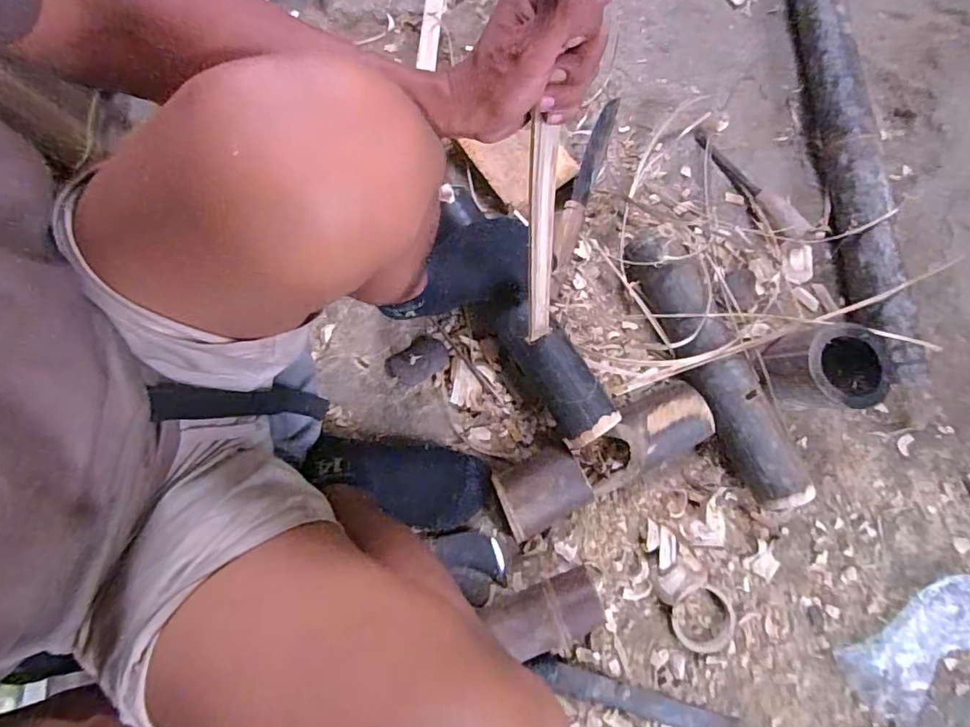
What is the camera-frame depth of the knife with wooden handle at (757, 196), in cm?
73.0
